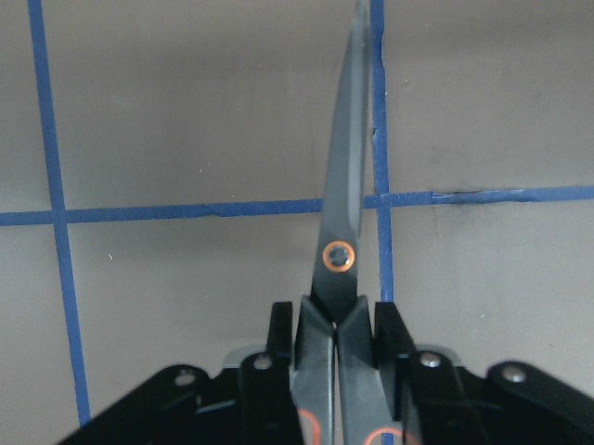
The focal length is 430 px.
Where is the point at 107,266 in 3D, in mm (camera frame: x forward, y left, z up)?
(328, 148, -35)

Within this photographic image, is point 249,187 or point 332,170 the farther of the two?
point 249,187

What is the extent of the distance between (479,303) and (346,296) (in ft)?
0.737

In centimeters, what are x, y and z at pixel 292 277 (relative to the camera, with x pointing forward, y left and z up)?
(32.6, 0.6, -4.3)

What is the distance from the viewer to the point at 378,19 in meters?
0.310

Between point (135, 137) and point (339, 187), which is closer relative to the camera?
point (339, 187)

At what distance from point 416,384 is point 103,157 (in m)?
0.296

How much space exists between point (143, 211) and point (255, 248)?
0.089 m

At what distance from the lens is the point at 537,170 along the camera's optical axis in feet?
1.043

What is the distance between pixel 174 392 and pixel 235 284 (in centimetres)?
23.1

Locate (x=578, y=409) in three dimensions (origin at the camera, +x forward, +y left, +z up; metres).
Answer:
(0.091, -0.060, -0.040)

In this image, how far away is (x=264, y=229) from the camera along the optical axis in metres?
0.324

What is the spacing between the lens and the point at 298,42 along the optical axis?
0.313 m

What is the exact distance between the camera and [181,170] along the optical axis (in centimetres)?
32.1

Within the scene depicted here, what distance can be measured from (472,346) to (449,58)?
21.6cm

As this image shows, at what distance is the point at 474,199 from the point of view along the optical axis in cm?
32.0

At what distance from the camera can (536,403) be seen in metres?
0.094

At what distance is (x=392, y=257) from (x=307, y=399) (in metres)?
0.208

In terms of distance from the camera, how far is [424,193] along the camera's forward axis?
32.0cm

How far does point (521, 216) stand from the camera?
321 mm
